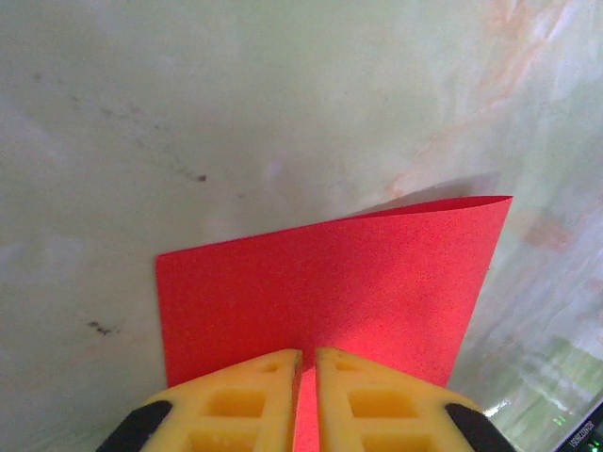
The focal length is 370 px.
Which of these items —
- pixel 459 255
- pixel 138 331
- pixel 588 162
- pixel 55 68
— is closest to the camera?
pixel 55 68

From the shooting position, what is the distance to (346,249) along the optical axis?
0.085 m

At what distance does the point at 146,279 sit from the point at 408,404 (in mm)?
50

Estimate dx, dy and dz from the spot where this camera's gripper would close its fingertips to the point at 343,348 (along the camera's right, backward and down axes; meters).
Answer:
(0.010, -0.004, 0.003)

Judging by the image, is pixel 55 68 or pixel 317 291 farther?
pixel 317 291

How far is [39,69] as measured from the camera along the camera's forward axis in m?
0.045

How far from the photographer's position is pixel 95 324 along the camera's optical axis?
0.201 feet

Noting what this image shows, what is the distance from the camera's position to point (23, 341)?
0.056 meters

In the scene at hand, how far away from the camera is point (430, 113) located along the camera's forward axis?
0.278 feet

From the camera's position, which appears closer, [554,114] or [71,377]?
[71,377]

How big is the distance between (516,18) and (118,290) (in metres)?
0.106

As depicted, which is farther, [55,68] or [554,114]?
[554,114]

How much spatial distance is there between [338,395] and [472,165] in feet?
0.234

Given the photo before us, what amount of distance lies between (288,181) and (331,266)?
0.024 metres

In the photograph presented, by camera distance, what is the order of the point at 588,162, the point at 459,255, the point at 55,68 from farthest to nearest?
the point at 588,162, the point at 459,255, the point at 55,68

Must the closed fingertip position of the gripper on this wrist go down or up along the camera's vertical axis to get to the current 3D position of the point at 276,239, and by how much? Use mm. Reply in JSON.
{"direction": "up", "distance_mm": 27}

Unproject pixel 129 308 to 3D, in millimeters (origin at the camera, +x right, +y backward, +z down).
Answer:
(-30, -63, 14)

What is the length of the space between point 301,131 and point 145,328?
46 mm

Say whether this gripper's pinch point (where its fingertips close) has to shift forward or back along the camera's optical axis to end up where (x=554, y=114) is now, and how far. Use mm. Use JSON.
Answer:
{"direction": "forward", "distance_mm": 20}

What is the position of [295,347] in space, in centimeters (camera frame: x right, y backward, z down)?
(-0.1, -8.9, 2.9)

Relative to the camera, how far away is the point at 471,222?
10.6 cm

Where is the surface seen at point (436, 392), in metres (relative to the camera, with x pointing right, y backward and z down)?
(0.025, -0.068, 0.031)

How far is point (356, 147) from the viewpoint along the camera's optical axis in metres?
0.077

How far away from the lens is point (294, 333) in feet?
0.285

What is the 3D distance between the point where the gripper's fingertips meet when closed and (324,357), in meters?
0.014

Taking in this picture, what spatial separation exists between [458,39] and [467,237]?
54mm

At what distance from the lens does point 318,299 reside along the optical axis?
8.7 centimetres
